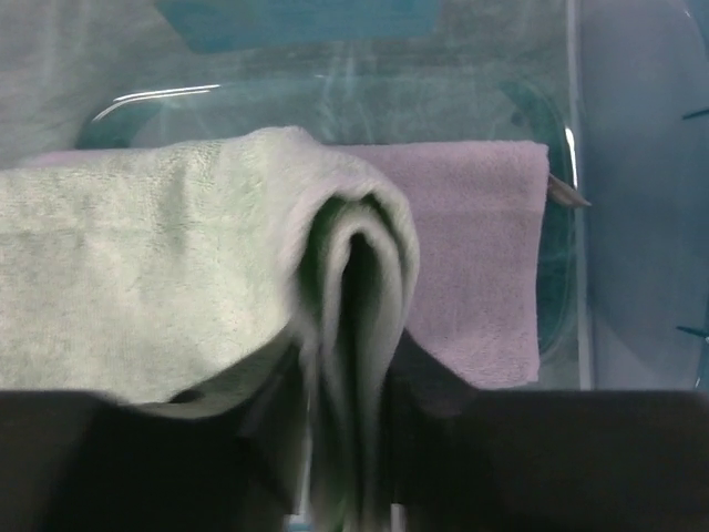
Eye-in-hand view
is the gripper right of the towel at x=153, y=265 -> Yes
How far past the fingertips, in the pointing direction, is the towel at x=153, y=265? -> It's 4.1 centimeters.
